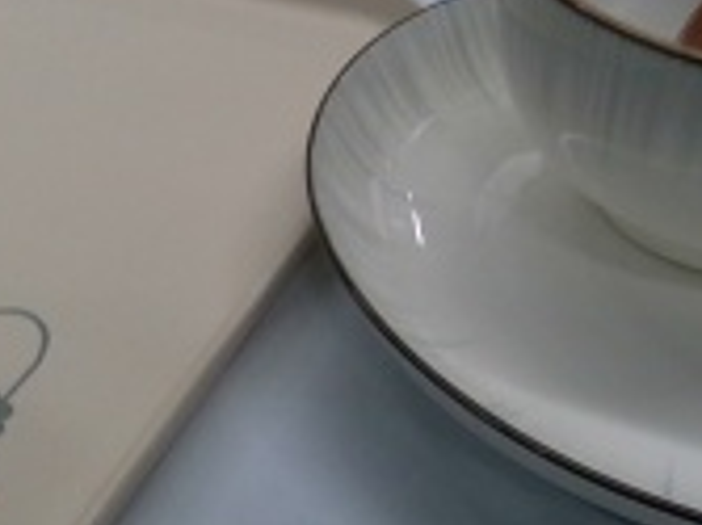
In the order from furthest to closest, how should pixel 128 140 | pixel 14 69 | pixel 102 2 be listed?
pixel 102 2, pixel 14 69, pixel 128 140

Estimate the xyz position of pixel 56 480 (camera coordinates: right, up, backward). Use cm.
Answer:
(-5.8, -4.3, -17.5)

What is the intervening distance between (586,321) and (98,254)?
4.53 inches

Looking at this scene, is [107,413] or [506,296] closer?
[107,413]

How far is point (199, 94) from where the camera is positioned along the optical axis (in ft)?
0.898

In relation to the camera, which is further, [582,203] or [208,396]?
[582,203]

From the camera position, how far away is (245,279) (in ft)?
0.711

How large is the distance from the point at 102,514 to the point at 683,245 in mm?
128

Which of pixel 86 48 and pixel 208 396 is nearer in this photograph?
pixel 208 396

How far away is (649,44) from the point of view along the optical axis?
15.6 centimetres

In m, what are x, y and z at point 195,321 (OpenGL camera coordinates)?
(-0.036, -0.013, -0.207)

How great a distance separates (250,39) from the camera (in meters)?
0.296

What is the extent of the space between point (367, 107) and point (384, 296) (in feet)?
0.189

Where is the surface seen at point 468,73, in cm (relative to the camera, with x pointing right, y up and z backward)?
(3.1, 5.1, -25.5)

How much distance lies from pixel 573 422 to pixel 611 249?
0.176 feet

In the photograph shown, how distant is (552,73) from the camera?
0.179m

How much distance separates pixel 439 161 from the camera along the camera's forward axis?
238 millimetres

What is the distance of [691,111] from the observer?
15.8cm

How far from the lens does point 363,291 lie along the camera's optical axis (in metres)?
0.184

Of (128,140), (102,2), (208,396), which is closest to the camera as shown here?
(208,396)

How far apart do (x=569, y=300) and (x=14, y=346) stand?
0.124 metres

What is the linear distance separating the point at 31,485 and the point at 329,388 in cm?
6.5

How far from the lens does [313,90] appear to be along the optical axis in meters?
0.275
